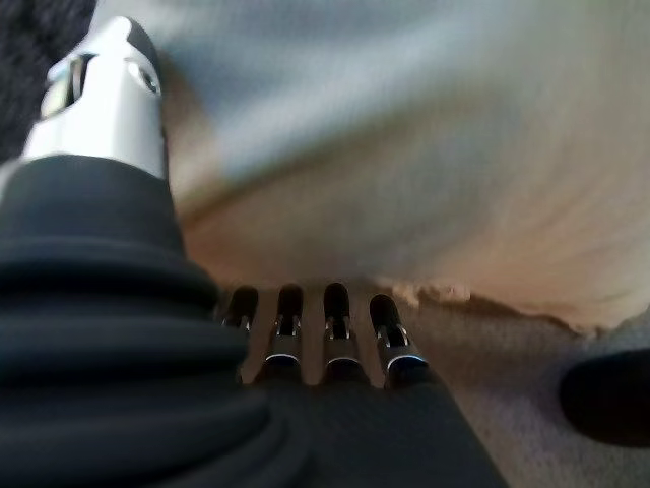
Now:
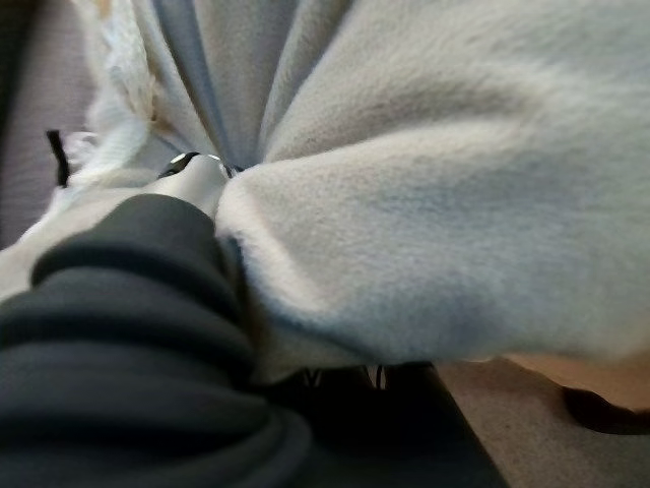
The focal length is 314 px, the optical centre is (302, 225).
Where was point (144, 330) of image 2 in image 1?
moved
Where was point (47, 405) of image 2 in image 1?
on the gripper
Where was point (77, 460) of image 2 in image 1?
on the gripper
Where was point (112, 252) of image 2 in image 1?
moved
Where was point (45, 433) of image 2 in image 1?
on the gripper
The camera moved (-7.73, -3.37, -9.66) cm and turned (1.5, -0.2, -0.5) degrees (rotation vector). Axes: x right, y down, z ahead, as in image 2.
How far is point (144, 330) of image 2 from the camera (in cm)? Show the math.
In image 1: it moved, so can't triangulate
Estimated depth ≈ 4.4 cm
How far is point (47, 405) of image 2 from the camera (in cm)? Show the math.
In image 1: it moves with the camera, so can't triangulate
Estimated depth ≈ 3.6 cm
